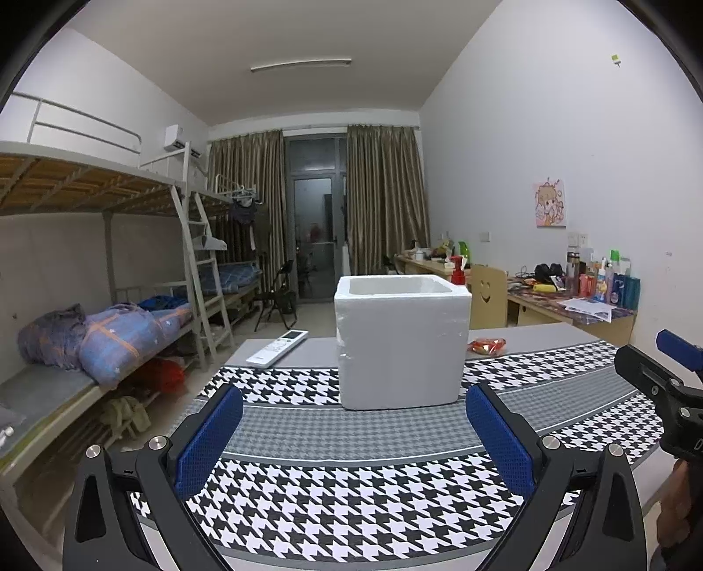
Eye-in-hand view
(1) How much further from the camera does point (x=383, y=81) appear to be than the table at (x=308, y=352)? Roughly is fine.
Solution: 7 ft
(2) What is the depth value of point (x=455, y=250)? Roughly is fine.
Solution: 9 ft
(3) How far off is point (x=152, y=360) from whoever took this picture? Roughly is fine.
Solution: 5 ft
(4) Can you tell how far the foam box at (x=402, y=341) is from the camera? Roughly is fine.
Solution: 1 ft
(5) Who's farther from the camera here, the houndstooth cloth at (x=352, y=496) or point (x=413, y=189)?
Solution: Point (x=413, y=189)
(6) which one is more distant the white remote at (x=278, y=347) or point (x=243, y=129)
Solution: Point (x=243, y=129)
